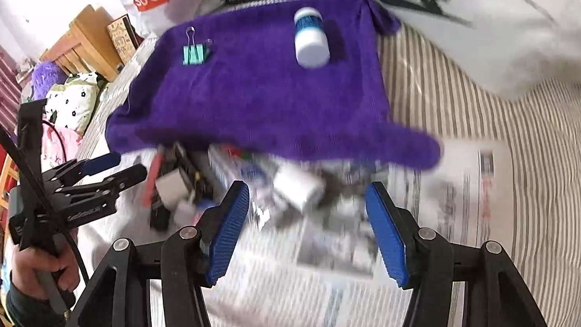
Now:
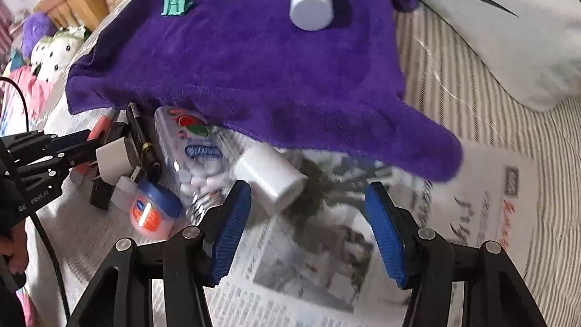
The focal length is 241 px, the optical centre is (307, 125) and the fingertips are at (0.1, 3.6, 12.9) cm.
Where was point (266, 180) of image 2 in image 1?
[296, 188]
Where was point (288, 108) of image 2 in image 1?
[305, 135]
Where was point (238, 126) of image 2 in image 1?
[270, 151]
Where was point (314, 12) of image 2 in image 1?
[315, 53]
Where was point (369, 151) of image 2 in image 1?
[369, 157]
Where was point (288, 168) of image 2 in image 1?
[310, 177]
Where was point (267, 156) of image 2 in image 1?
[294, 170]
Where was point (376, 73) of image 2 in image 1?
[368, 100]
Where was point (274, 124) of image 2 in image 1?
[295, 146]
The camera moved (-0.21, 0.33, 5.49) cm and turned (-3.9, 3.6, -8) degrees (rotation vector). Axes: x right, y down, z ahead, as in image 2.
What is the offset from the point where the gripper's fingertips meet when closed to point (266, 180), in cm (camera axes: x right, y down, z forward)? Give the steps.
Same point in image 1: (296, 188)
Lens distortion: too large to triangulate
Depth ≈ 11.8 cm
Right of the camera = (x - centre x) * depth / focal length = (266 - 307) * 11.8 / 241 = -2.0 cm
Down from the camera = (y - centre y) * depth / focal length = (180 - 125) * 11.8 / 241 = 2.7 cm
From the fingertips = (right, down, depth) - fingertips = (-2.0, 2.7, 11.8) - (0.1, 3.6, 12.9) = (-2.1, -0.9, -1.1) cm
If I closed now, would that point be between the fingertips? maybe
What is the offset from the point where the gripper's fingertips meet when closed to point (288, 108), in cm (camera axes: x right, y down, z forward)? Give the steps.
Same point in image 1: (305, 135)
Lens distortion: small
Corrected for the turn = (305, 135) rotated by (3.9, -3.6, 8) degrees = (290, 117)
Parallax in y = 117 - 108 = 9 px, too small to triangulate
Depth ≈ 12.7 cm
Right of the camera = (x - centre x) * depth / focal length = (288 - 307) * 12.7 / 241 = -1.0 cm
Down from the camera = (y - centre y) * depth / focal length = (108 - 125) * 12.7 / 241 = -0.9 cm
From the fingertips = (right, down, depth) - fingertips = (-1.0, -0.9, 12.7) - (0.1, 3.6, 12.9) = (-1.1, -4.5, -0.2) cm
If I closed now, would that point be between the fingertips? no
